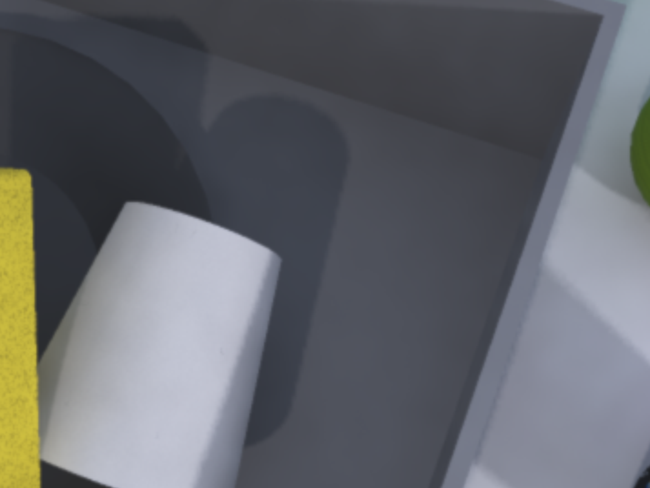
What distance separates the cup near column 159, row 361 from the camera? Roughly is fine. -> 36 cm
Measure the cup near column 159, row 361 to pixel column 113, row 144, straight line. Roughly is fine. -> 15 cm
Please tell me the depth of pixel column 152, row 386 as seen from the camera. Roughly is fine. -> 36 cm
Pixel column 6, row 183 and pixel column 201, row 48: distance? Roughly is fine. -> 19 cm
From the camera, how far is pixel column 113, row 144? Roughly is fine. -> 48 cm
